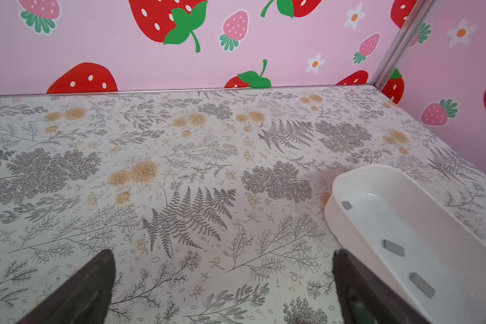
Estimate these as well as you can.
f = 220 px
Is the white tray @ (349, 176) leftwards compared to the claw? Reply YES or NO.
NO.
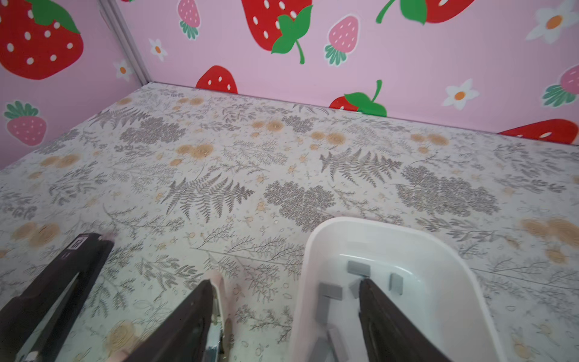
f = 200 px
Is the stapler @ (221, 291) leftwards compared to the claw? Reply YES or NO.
YES.
